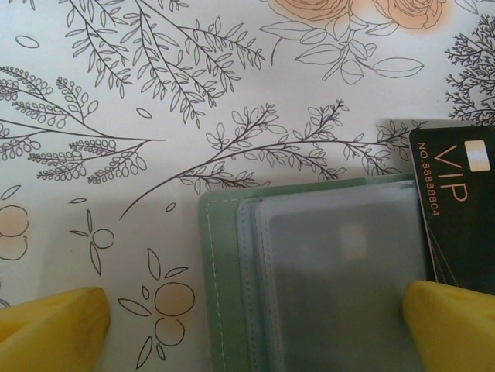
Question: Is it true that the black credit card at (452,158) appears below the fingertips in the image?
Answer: No.

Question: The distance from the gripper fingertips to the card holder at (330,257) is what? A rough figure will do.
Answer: 1 inch in a straight line.

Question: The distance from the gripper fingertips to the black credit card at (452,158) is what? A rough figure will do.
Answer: 3 inches in a straight line.

